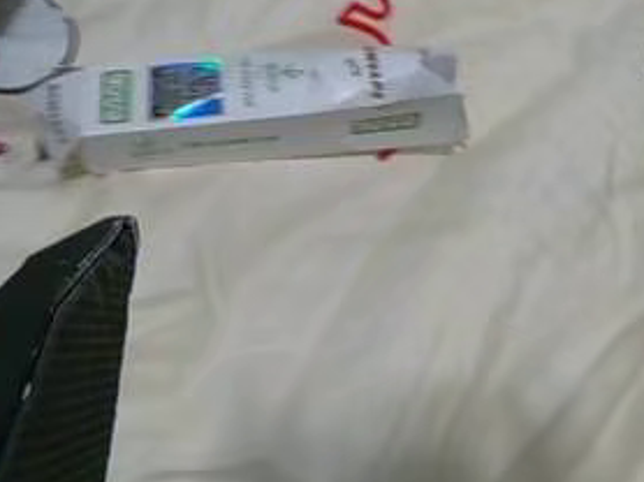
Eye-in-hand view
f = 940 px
Estimate the true distance between the small white carton near x=251, y=107 and the spot at pixel x=425, y=281.
Answer:
0.083 m
From where the camera stands, is the spot at pixel x=425, y=281 or the spot at pixel x=26, y=478 closer?
Answer:
the spot at pixel x=26, y=478
what is distance of the small white carton near x=251, y=107 to the camera
Answer:
0.309 m
Straight-line distance, the spot at pixel x=93, y=443 to the spot at pixel x=591, y=316?
Answer:
0.255 m
